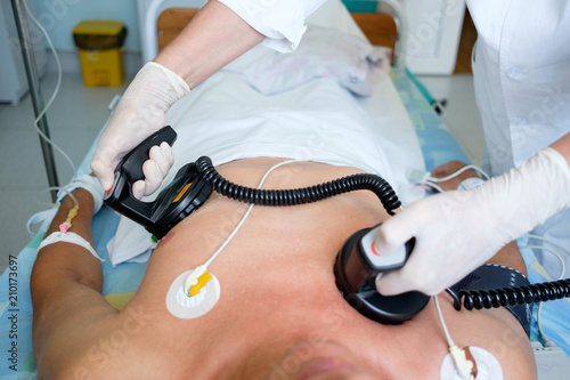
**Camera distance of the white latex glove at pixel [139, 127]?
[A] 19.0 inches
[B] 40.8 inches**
B

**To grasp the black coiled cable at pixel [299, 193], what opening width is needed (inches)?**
0.8 inches

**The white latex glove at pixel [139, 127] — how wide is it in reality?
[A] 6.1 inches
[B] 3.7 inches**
B

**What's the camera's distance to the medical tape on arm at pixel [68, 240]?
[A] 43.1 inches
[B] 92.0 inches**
A

